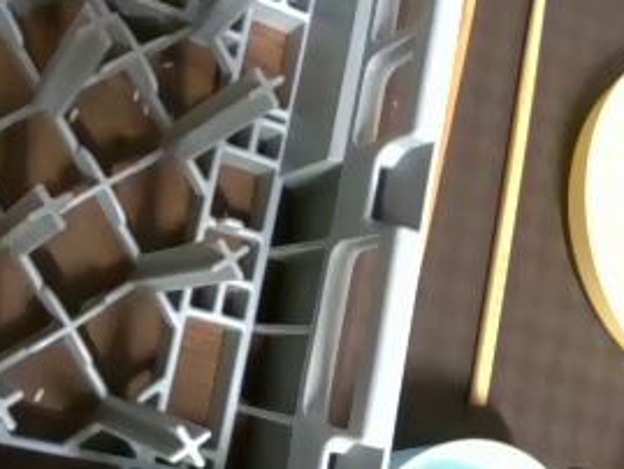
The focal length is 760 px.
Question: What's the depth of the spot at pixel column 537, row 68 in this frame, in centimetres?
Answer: 41 centimetres.

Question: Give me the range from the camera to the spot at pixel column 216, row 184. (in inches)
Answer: About 12 inches.

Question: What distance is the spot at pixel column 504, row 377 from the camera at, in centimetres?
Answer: 38 centimetres from the camera.

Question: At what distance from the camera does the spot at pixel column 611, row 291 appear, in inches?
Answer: 16 inches.

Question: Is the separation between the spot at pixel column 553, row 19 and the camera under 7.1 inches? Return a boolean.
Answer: False

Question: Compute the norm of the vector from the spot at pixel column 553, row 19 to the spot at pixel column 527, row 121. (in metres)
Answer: Straight line: 0.06 metres.

